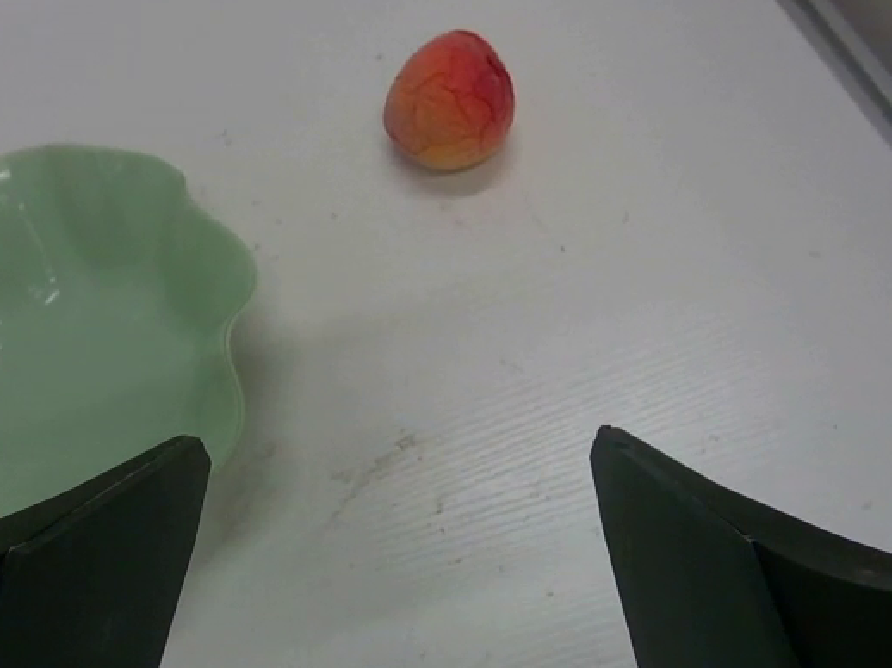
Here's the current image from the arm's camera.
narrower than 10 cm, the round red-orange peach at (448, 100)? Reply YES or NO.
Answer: YES
